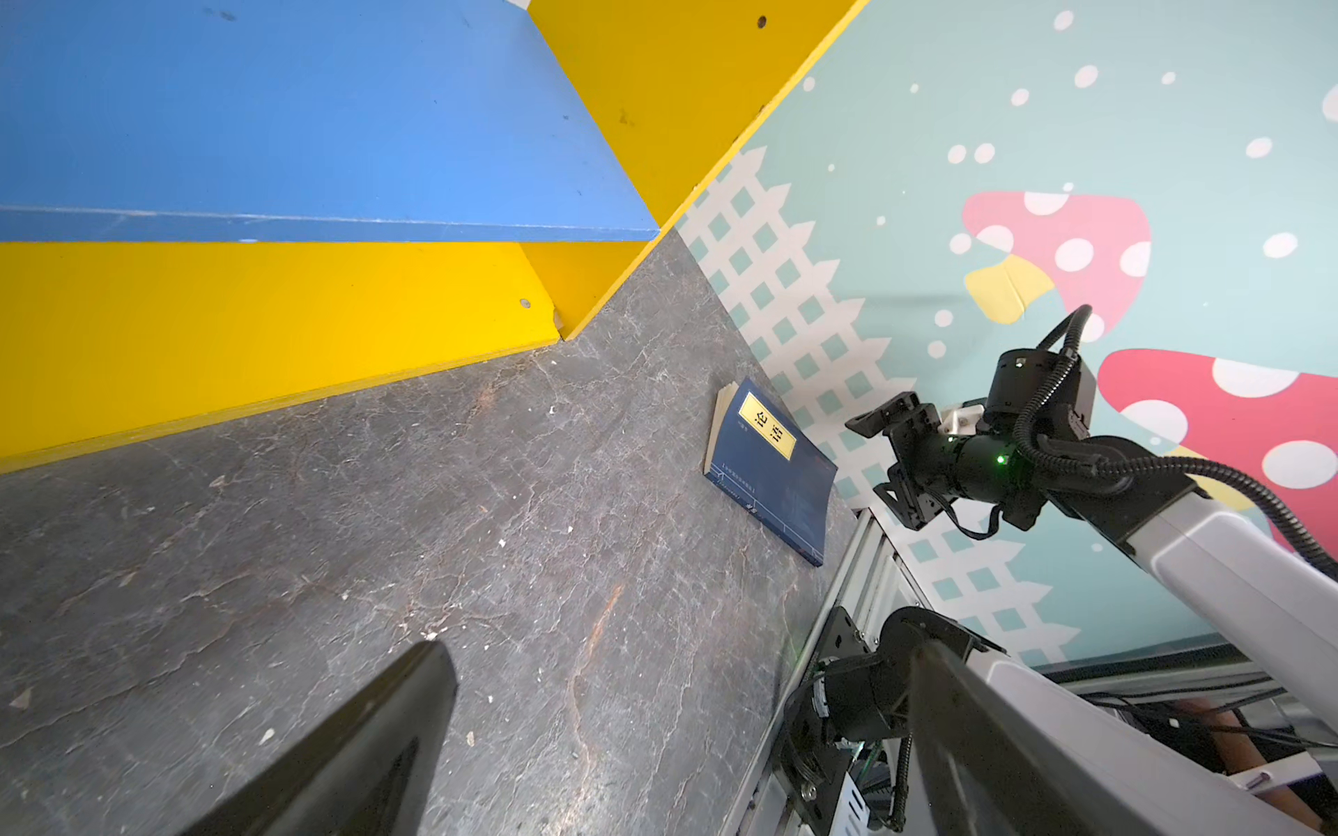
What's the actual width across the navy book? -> 19.0cm
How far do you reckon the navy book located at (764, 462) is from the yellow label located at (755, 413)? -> 5.5cm
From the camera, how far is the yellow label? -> 54.9cm
